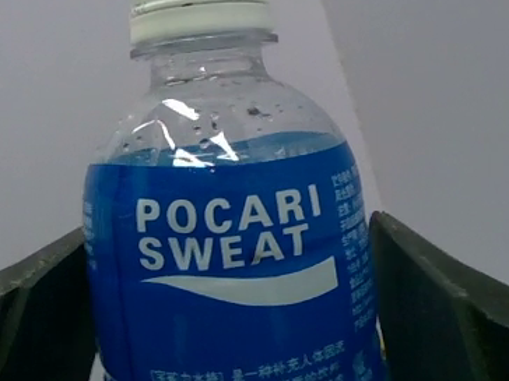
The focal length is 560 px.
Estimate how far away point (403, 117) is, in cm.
56.6
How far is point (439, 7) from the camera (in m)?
0.477
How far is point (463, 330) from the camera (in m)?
0.080
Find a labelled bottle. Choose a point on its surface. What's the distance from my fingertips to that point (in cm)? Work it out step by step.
Where the fingertips would meet: at (240, 230), depth ≈ 14.9 cm
Labelled bottle: at (231, 270), depth ≈ 10.8 cm
Forward = object depth - fingertip depth = 10.8 - 14.9 = -4.1 cm
Right of the fingertips ≈ 0.0 cm
Down from the fingertips ≈ 0.2 cm
Distance = √(forward² + right² + down²) = √((-4.1)² + 0.0² + 0.2²) = 4.1 cm
